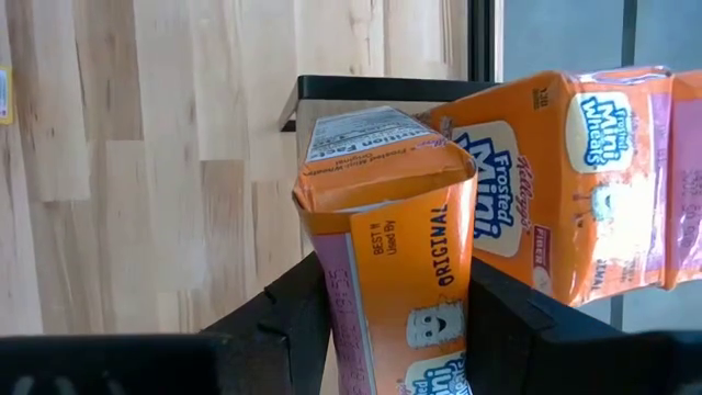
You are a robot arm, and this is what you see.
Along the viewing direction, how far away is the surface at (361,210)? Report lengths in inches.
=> Looks like 3 in.
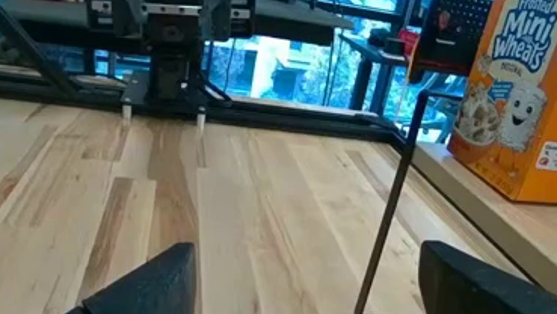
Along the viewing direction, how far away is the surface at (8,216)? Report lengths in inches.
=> Looks like 16 in.
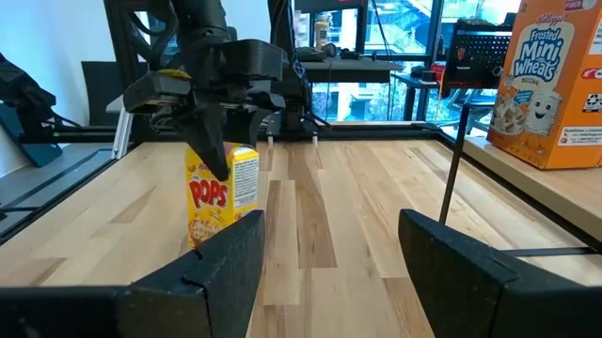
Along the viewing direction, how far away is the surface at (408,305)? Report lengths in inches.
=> Looks like 12 in.
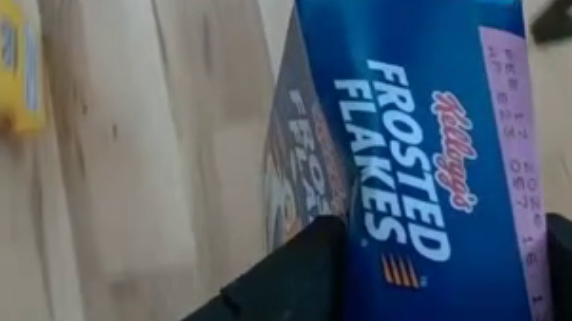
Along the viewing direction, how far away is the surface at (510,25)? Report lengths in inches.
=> Looks like 4 in.
